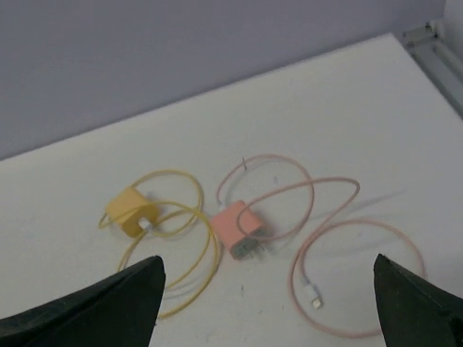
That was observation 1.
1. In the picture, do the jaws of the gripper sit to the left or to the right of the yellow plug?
right
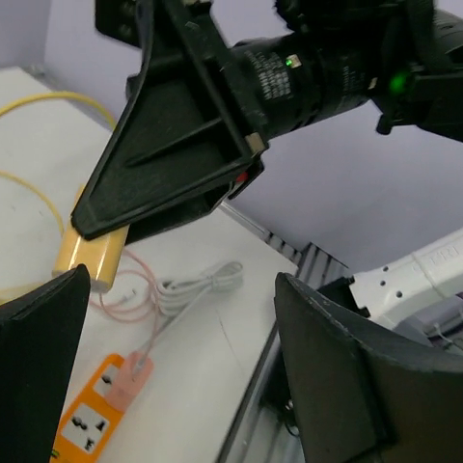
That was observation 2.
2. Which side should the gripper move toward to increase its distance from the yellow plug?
right
